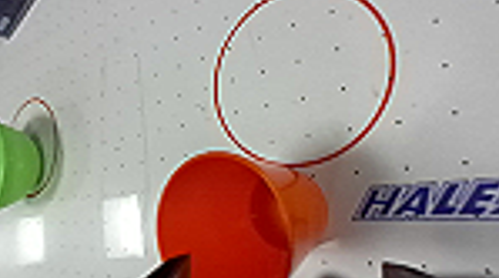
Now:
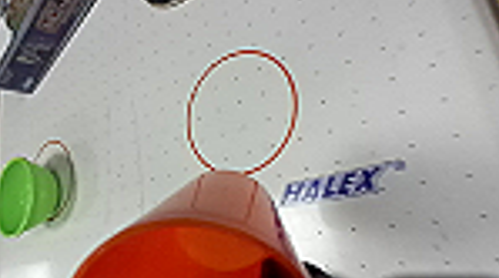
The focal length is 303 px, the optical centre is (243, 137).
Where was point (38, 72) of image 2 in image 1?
[17, 9]
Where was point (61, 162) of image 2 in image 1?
[44, 127]
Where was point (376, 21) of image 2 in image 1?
out of view
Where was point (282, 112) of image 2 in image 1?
[370, 79]
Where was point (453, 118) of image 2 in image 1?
out of view
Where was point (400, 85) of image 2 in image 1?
out of view
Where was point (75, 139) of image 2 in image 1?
[61, 98]
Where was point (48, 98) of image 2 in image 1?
[28, 45]
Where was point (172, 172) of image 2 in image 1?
[190, 152]
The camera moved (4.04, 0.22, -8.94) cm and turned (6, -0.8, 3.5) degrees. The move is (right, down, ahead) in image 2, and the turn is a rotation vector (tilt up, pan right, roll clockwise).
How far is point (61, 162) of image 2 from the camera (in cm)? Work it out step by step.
Match in image 1: (44, 127)
Lens distortion: small
Without the rotation = (44, 127) rotated by (-6, 0.8, -3.5) degrees = (50, 171)
Shift in x = 50 - 61 = -11 px
Pixels from centre = 50 - 243 = -193 px
Depth = (focal length * move right - pixels from centre * move ahead) / shift = (303 * 4.04 - (-193) * (-8.94)) / (-11) = (1224.12 - 1725.42) / (-11) = -501.3 / (-11) = 45.6 cm
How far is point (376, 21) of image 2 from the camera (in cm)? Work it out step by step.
Match in image 1: out of view, so can't triangulate
Depth by eye ≈ 23.5 cm
